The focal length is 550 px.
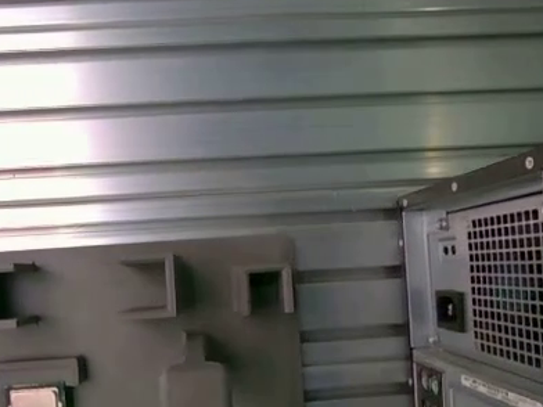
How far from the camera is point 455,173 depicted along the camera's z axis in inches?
15.60

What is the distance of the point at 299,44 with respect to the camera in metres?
0.393

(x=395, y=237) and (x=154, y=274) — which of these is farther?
(x=395, y=237)

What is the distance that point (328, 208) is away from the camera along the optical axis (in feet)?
1.251

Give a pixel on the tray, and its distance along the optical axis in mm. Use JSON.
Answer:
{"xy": [220, 316], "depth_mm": 356}

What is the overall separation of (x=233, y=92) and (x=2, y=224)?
180 mm

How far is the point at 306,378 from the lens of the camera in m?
0.364

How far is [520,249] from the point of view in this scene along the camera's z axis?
264 millimetres

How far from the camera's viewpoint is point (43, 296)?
0.342 m

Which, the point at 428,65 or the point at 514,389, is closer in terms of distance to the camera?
the point at 514,389

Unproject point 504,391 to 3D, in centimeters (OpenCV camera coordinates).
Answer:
(10.8, 8.7, 25.6)

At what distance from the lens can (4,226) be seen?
35.1cm

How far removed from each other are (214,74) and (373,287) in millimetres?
182

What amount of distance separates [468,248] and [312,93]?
0.488 ft

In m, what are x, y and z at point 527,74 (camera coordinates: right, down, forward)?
(0.180, -0.091, 0.412)

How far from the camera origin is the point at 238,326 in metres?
0.357

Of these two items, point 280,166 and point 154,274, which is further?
point 280,166

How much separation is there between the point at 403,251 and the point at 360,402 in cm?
10.6
